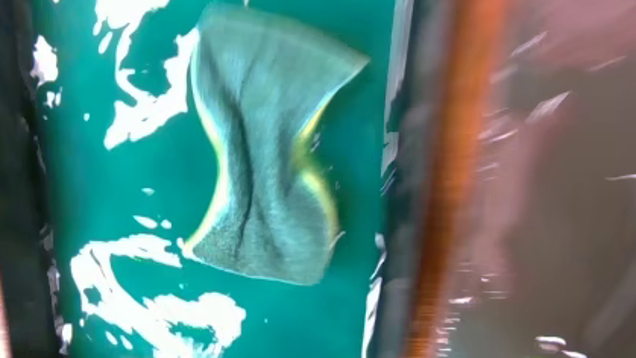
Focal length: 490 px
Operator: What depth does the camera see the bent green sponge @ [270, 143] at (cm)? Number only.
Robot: 21.7
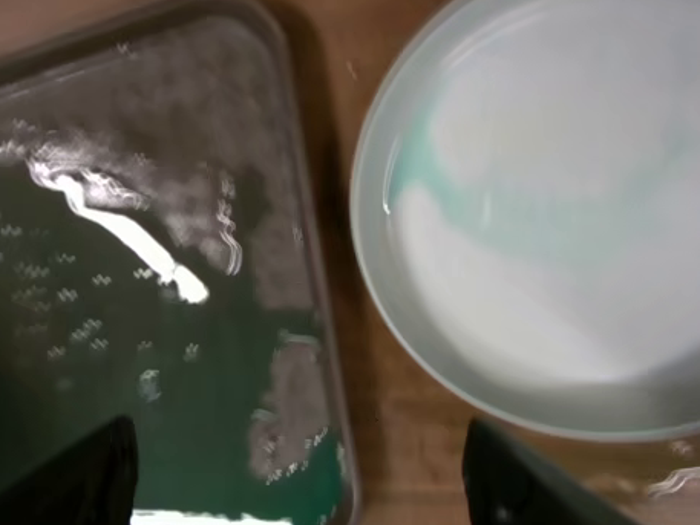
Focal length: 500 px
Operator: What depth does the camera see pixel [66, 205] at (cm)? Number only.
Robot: 27.2
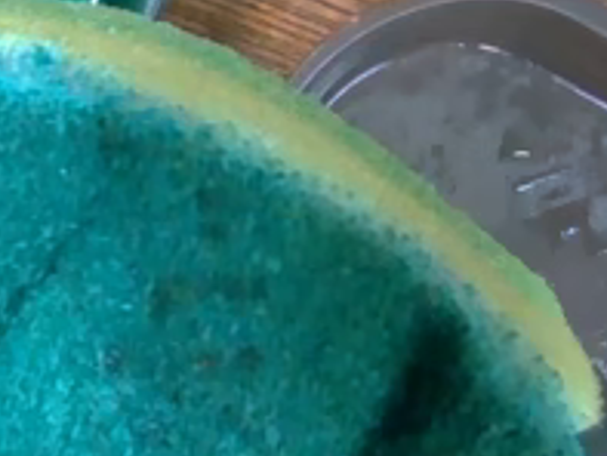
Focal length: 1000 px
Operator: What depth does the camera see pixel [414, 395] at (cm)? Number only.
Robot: 7.3
